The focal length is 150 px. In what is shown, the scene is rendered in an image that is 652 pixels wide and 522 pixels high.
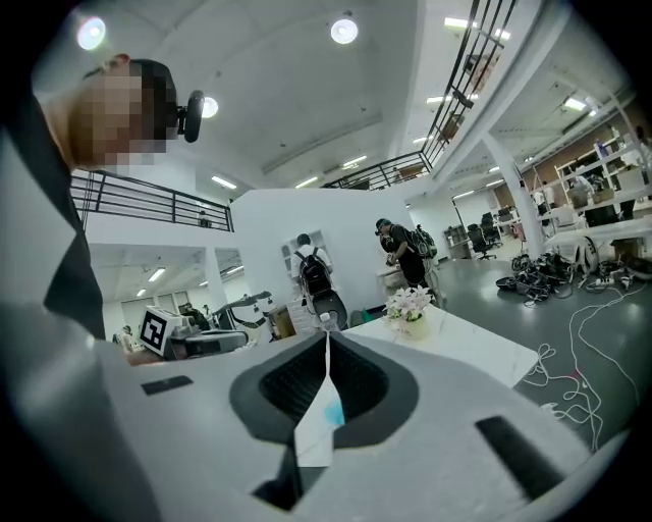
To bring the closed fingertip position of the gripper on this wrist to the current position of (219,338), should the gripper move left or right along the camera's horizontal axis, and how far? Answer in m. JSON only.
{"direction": "left", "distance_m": 0.172}

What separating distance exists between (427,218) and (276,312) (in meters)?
5.427

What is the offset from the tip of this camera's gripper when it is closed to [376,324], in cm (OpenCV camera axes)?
(27.4, 32.8, 67.6)

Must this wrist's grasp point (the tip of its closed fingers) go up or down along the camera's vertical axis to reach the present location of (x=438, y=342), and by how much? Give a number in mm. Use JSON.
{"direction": "down", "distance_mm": 252}

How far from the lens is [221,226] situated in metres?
3.572

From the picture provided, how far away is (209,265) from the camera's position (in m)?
2.680

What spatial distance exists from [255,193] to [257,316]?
2.832 meters

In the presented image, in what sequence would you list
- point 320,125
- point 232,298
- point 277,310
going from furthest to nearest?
point 232,298 > point 320,125 > point 277,310

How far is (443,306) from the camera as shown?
6.362 ft

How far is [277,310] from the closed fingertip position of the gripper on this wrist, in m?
2.944

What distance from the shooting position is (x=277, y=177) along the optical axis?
657.1 cm

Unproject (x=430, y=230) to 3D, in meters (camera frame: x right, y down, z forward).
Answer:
(3.553, -0.850, 4.725)

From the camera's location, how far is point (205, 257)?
2704 mm

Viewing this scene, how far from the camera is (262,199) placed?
3.353m

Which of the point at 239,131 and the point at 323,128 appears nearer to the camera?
the point at 239,131

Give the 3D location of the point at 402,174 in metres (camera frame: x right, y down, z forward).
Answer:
(2.439, -2.621, 4.380)

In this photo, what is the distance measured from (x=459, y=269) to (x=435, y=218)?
2313mm

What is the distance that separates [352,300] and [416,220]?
3.848 meters

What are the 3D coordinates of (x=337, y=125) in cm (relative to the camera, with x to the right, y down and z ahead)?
(36.1, -474.0, 464.5)

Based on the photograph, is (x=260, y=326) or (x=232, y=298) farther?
(x=232, y=298)

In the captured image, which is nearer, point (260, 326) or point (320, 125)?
point (260, 326)

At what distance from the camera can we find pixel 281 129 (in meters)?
4.207

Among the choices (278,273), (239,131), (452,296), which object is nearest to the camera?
(452,296)

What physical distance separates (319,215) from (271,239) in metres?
1.165

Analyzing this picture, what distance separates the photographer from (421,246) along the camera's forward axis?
1767 mm

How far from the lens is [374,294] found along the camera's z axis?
2.794 meters

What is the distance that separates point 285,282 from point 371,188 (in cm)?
391.4
